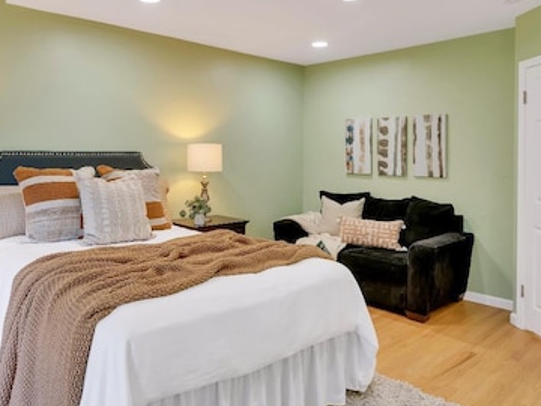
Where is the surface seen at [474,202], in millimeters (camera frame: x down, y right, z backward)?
(-35, 1841, -4501)

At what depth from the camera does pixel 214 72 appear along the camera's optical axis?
4.49m

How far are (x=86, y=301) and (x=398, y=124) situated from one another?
3.93 meters

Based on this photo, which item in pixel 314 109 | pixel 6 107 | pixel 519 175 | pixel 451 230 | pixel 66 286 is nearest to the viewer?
pixel 66 286

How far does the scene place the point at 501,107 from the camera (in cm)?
425

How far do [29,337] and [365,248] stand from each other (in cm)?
313

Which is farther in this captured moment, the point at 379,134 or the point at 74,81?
the point at 379,134

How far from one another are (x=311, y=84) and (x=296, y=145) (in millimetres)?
760

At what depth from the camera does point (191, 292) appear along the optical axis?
188cm

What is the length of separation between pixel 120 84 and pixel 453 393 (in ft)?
10.6

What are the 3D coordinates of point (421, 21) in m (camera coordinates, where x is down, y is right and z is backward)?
(-1.51, 1.23, -3.78)

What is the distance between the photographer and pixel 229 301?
1887 mm

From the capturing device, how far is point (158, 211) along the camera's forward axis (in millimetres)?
3342

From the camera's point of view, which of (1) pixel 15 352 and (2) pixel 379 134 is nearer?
(1) pixel 15 352

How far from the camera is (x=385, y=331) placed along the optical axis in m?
3.70

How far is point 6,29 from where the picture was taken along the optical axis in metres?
2.90

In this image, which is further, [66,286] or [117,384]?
[66,286]

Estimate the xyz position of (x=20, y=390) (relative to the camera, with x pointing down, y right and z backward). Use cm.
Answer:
(81, -108, -185)

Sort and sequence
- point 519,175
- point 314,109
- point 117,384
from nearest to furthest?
1. point 117,384
2. point 519,175
3. point 314,109

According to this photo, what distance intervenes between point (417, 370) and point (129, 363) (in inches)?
84.1

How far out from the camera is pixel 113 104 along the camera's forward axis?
143 inches

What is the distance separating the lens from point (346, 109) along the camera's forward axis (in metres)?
5.18

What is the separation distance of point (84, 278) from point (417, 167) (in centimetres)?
374
